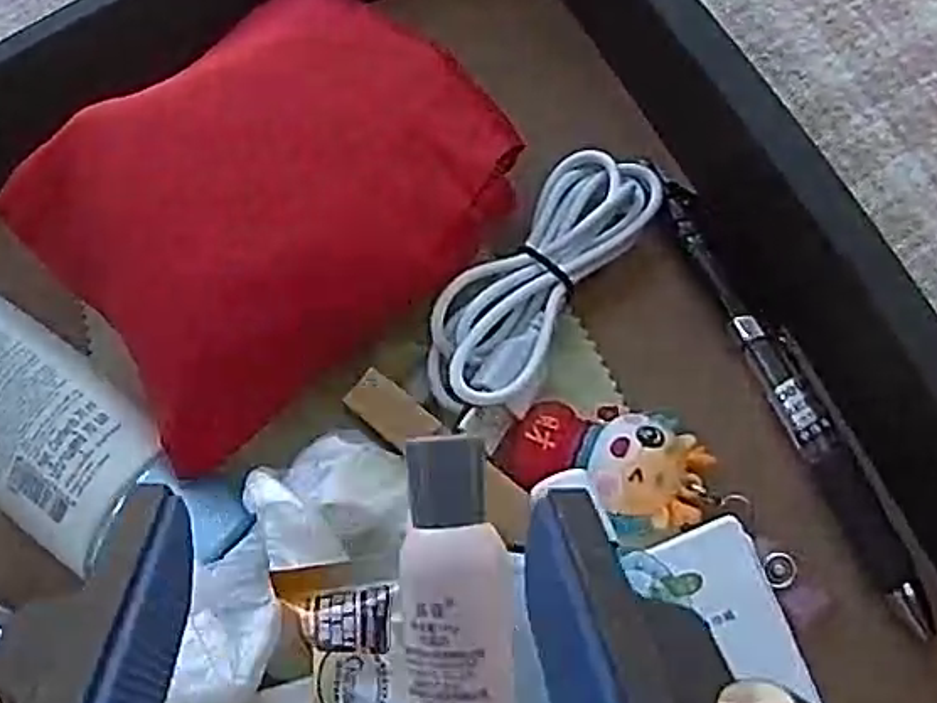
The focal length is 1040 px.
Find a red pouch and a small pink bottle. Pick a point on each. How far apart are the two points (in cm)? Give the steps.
Red pouch: at (253, 211), depth: about 24.7 cm
Small pink bottle: at (459, 614), depth: about 16.6 cm
Gap across the image: about 8.1 cm
Depth gap = 24.7 - 16.6 = 8.1 cm
Total distance = sqrt(gap across the image^2 + depth gap^2) = sqrt(8.1^2 + 8.1^2) = 11.5 cm
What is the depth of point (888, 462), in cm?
22.0
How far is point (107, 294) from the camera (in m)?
0.258
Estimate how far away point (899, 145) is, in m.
0.268
